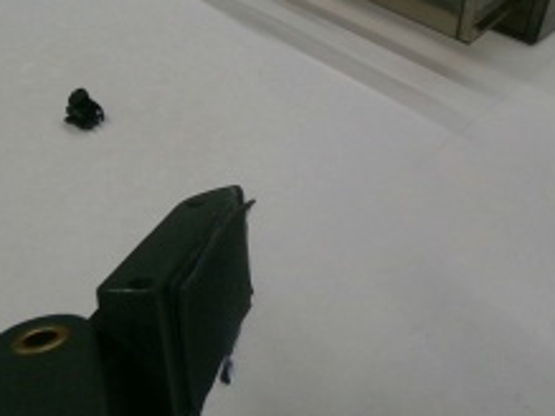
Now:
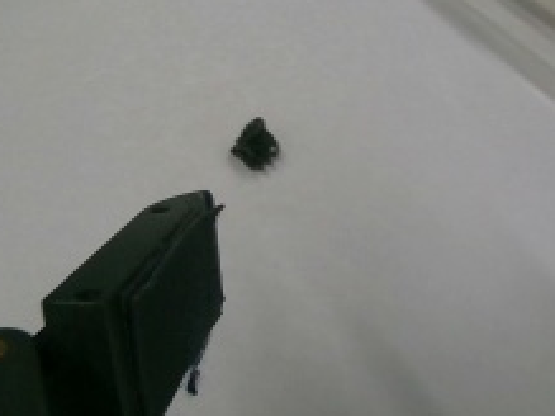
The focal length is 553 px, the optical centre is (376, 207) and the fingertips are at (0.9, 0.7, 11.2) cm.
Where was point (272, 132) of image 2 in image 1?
[95, 99]
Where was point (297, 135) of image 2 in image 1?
[119, 103]
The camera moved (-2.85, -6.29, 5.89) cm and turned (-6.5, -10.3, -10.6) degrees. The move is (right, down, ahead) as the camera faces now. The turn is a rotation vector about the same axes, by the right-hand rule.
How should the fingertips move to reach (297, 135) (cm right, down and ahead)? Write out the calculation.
Same point in image 1: (119, 103)
Lens distortion: small
Without the rotation = (119, 103) rotated by (6.5, 10.3, 10.6) degrees = (253, 9)
Shift in y = 9 - 135 = -126 px
Pixels from centre = 9 - 207 = -198 px
Depth = (focal length * move down - pixels from centre * move ahead) / shift = (553 * (-6.29) - (-198) * 5.89) / (-126) = (-3478.37 - (-1166.22)) / (-126) = -2312.15 / (-126) = 18.4 cm
Right of the camera = (x - centre x) * depth / focal length = (297 - 376) * 18.4 / 553 = -2.6 cm
Down from the camera = (y - centre y) * depth / focal length = (135 - 207) * 18.4 / 553 = -2.4 cm
From the fingertips = (right, down, depth) - fingertips = (-2.6, -2.4, 18.4) - (0.9, 0.7, 11.2) = (-3.5, -3.1, 7.2) cm
Between the fingers? no
